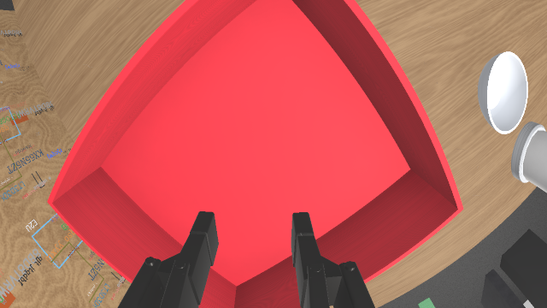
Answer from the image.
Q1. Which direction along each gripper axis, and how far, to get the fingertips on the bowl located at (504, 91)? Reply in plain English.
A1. Roughly 11.2 inches to the right, 3.7 inches up and 3.2 inches forward.

